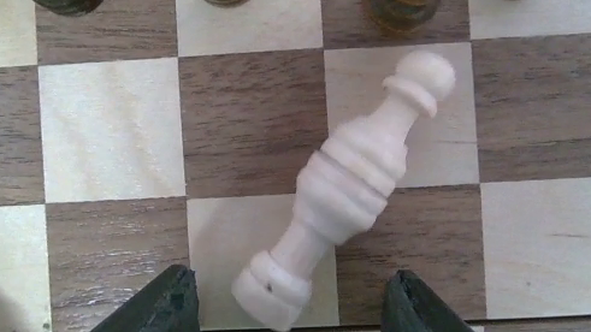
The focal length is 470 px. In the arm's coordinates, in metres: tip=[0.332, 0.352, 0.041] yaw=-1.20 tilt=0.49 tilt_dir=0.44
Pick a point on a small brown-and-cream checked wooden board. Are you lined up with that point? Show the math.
Small brown-and-cream checked wooden board: pixel (126, 141)
Going straight down, the gripper lands at: (295, 288)
Error right in the picture ≈ -0.036 m
Error up in the picture ≈ 0.030 m
Picture right, in the arm's axes = (cos(yaw), sin(yaw)) = (cos(-1.20), sin(-1.20)) = (0.362, -0.932)
Picture up, in the arm's axes = (-sin(yaw), cos(yaw)) = (0.932, 0.362)
Move = error right × picture right + error up × picture up = -0.036 × (0.362, -0.932) + 0.030 × (0.932, 0.362) = (0.015, 0.044) m
Goal = tip + move = (0.332, 0.352) + (0.015, 0.044) = (0.347, 0.396) m
Length of the move = √(0.015² + 0.044²) = 0.046 m
Lined up (within 0.02 m)? 0.046 ≥ 0.02, so no
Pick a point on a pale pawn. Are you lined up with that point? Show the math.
Pale pawn: pixel (349, 178)
Going straight down, the gripper lands at: (295, 288)
Error right in the picture ≈ 0.011 m
Error up in the picture ≈ 0.023 m
Picture right, in the arm's axes = (cos(yaw), sin(yaw)) = (cos(-1.20), sin(-1.20)) = (0.362, -0.932)
Picture up, in the arm's axes = (-sin(yaw), cos(yaw)) = (0.932, 0.362)
Move = error right × picture right + error up × picture up = 0.011 × (0.362, -0.932) + 0.023 × (0.932, 0.362) = (0.025, -0.002) m
Goal = tip + move = (0.332, 0.352) + (0.025, -0.002) = (0.357, 0.350) m
Length of the move = √(0.025² + (-0.002)²) = 0.025 m
Lined up (within 0.02 m)? 0.025 ≥ 0.02, so no
